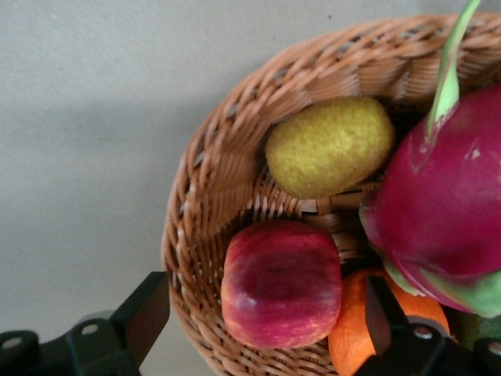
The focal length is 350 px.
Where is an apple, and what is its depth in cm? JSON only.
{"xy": [280, 284], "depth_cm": 17.0}
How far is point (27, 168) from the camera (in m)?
0.25
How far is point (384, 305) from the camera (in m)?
0.12
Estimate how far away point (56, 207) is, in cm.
25.5
